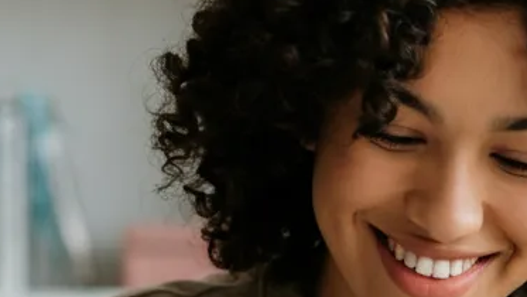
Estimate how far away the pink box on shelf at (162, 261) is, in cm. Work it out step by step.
Edge pixels: (121, 265), (213, 265)
Physical size ≈ 7.1 cm
Size in pixels = 213 - 121 = 92 px
Focal length ≈ 3560 px
Depth = focal length · physical size / size in pixels = 3560 · 7.1 / 92 = 274.7 cm
